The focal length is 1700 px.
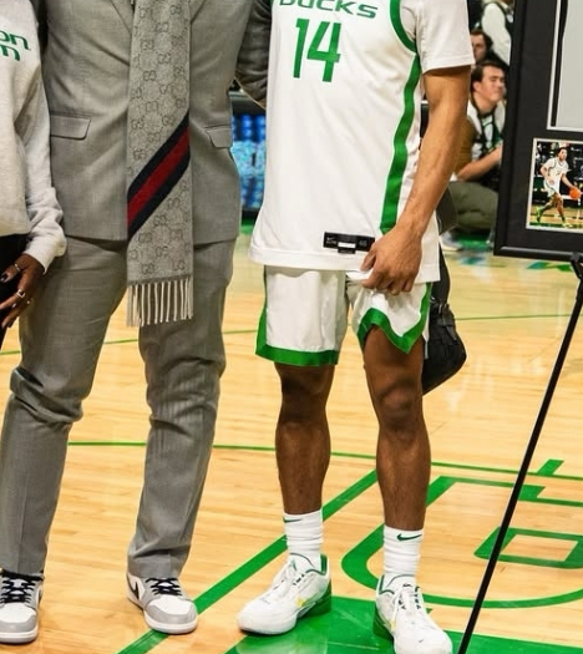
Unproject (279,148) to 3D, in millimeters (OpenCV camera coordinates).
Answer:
(-24, -359, 3418)

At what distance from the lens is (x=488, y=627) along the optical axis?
373cm

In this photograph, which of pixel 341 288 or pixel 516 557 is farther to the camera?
pixel 516 557

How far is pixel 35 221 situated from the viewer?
10.9ft

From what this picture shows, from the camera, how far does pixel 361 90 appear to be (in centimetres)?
332

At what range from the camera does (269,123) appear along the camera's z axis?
11.4ft

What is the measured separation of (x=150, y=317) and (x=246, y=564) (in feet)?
2.88

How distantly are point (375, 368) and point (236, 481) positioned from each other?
1392 millimetres

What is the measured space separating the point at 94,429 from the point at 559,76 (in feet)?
8.09

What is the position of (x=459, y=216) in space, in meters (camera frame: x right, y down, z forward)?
(0.87, -0.58, 8.85)

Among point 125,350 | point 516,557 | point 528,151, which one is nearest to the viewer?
point 528,151

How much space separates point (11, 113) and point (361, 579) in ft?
4.72

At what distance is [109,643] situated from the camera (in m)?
3.55

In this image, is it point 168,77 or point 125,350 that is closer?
point 168,77

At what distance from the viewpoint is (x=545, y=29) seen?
3.22 metres

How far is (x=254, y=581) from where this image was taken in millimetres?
3935

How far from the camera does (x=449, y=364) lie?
11.9 ft

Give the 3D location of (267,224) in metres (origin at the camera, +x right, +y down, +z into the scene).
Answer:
(-0.05, -0.21, 3.44)

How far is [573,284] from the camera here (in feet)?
26.6

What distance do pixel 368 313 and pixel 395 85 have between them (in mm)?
453

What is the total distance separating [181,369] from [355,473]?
4.54 feet

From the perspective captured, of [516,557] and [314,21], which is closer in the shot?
[314,21]

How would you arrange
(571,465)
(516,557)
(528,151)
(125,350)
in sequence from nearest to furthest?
(528,151)
(516,557)
(571,465)
(125,350)
